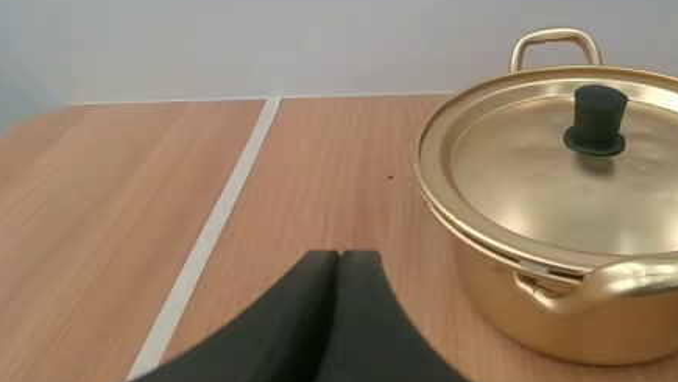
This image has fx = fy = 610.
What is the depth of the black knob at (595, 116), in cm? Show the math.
True size ≈ 3.2 cm
Endpoints: (592, 156), (599, 85)
Size in pixels = sqrt((599 - 592)^2 + (156 - 85)^2) = 71 px
Distance = focal length * true size / size in pixels = 610 * 3.2 / 71 = 27.5 cm
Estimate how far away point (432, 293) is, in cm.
30.8
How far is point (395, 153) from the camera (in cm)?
42.5
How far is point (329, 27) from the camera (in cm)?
47.5
